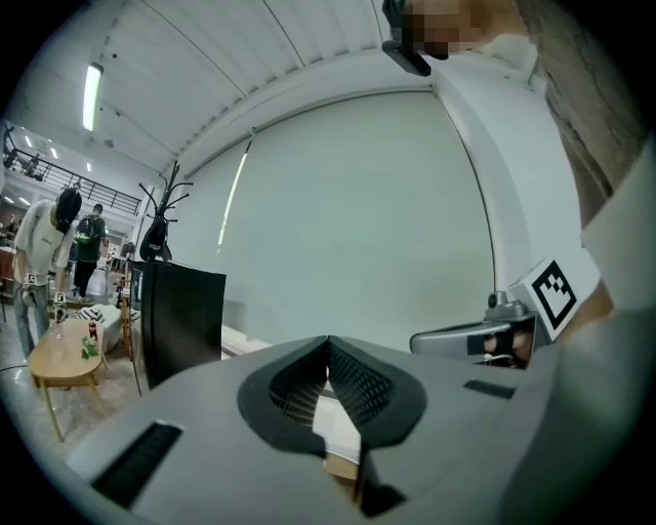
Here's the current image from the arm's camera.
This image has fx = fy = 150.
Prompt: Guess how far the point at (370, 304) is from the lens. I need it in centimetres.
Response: approx. 67.1 cm

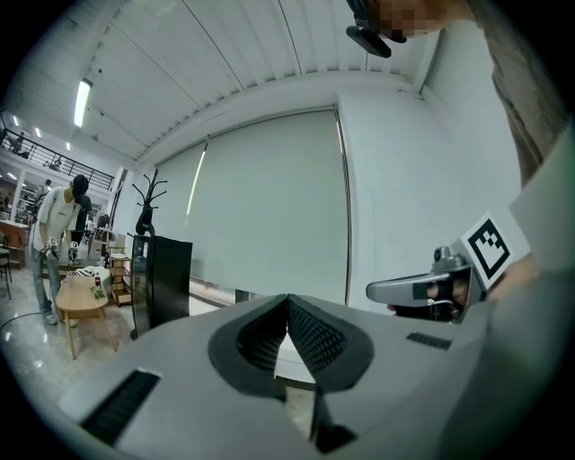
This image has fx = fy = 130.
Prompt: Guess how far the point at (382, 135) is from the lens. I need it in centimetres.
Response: approx. 77.6 cm

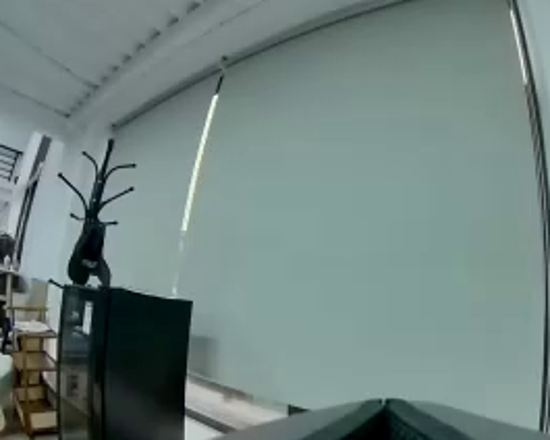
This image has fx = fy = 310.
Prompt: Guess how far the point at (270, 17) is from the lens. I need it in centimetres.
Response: approx. 179.4 cm

